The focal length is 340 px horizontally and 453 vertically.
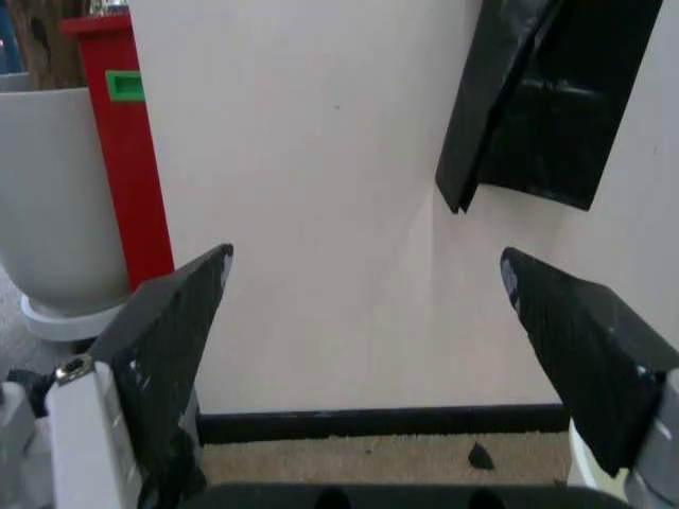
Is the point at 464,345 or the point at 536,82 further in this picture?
the point at 464,345

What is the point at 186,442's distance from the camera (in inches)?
25.93

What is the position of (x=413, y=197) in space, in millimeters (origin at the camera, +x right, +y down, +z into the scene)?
(122, -69, 545)

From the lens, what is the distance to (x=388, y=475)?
0.630 m

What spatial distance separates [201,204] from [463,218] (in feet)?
1.396

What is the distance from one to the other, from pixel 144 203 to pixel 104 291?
28.1 cm

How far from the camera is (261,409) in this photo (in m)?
0.686

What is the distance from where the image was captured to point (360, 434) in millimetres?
690

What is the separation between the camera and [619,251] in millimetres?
578

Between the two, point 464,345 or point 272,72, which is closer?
point 272,72

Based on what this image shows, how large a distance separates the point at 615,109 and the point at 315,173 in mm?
407

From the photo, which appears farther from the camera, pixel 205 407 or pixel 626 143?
pixel 205 407

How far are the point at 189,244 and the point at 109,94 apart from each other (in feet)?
0.890

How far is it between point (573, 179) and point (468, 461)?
1.386ft

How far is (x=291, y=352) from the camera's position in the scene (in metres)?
0.640

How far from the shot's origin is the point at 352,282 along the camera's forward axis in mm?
592

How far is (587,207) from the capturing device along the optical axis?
480 mm

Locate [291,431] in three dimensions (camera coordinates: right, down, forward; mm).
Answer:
(-93, 268, 693)

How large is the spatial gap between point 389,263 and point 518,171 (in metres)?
0.219

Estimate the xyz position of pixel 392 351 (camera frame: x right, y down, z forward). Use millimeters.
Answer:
(103, 135, 640)

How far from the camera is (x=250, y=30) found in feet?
1.506
